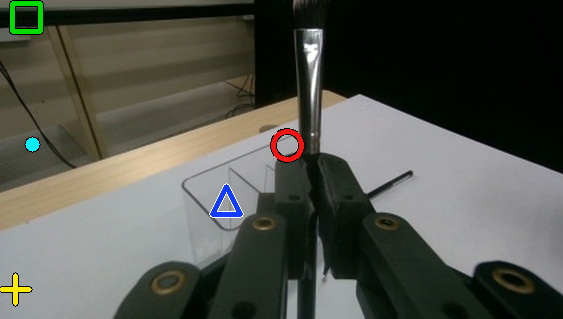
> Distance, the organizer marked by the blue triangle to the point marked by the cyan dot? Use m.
1.643 m
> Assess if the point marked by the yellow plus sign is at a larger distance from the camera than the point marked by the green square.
no
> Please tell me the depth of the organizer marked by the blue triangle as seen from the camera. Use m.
0.236 m
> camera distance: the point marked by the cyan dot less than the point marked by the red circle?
no
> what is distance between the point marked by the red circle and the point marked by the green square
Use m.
0.842 m
